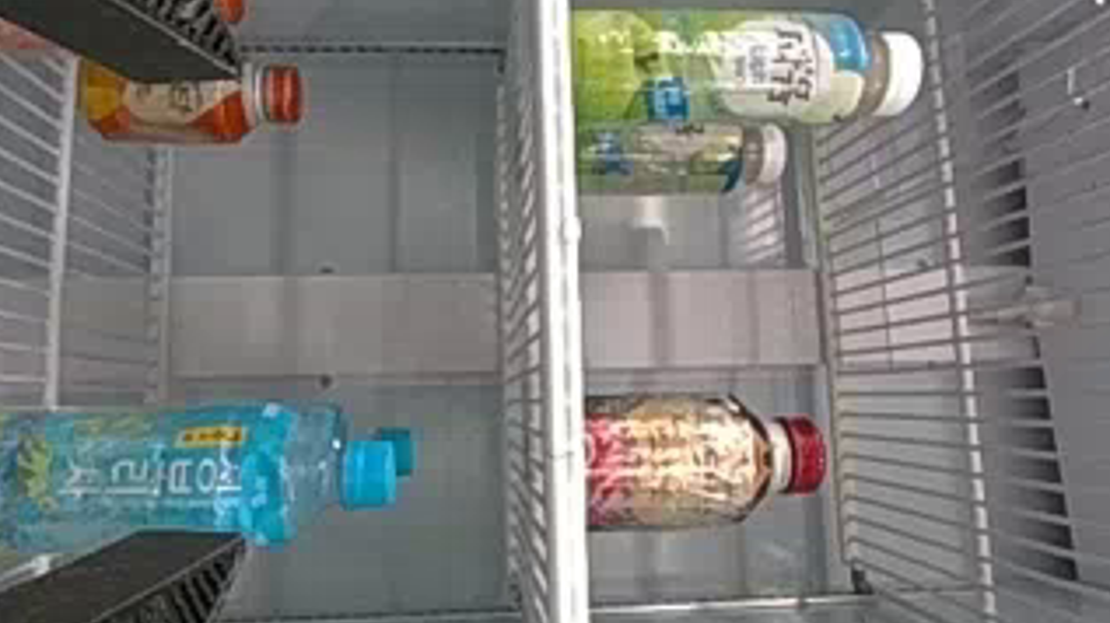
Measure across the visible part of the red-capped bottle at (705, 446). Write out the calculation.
Real size ≈ 5.9 cm
Endpoints: (705, 397), (705, 523)
Apparent size = 523 - 397 = 126 px
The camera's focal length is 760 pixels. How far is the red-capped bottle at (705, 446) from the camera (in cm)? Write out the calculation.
Distance from the camera = focal length × real size / apparent size = 760 × 5.9 / 126 = 35.6 cm
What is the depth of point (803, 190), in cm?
67.4
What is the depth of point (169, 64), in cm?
16.7
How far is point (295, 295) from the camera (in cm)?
63.1
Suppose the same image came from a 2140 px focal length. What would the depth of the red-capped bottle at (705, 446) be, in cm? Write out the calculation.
Distance from the camera = focal length × real size / apparent size = 2140 × 5.9 / 126 = 100.2 cm
